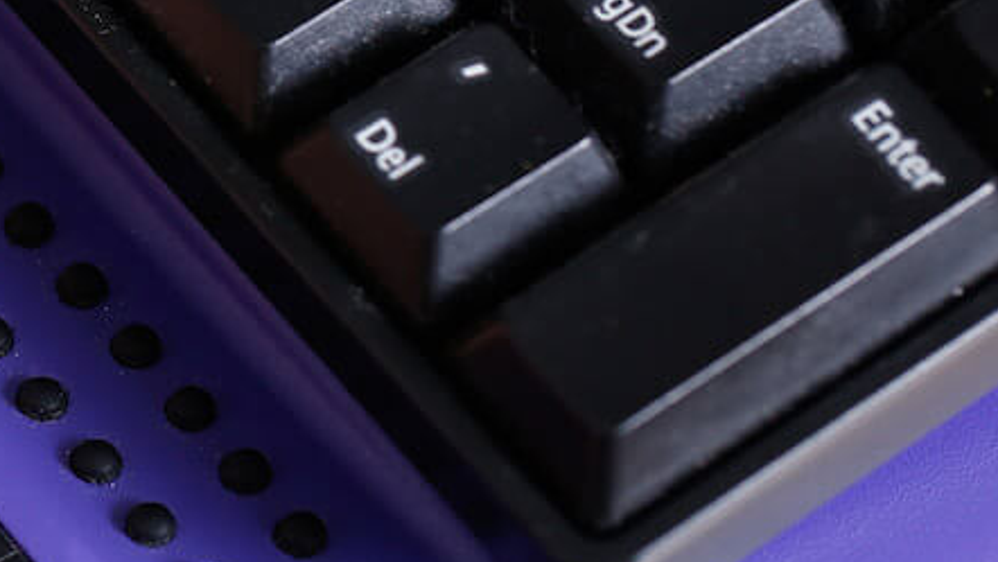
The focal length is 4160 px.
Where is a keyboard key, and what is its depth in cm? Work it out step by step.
Location: (739, 292)
Endpoints: (513, 441), (967, 150)
Span in pixels = sqrt((967 - 513)^2 + (441 - 150)^2) = 539 px
Real span: about 3.6 cm
Depth = focal length * real span / span in pixels = 4160 * 3.6 / 539 = 27.8 cm
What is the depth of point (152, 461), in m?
0.300
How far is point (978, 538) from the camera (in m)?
0.293
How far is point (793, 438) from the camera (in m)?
0.277
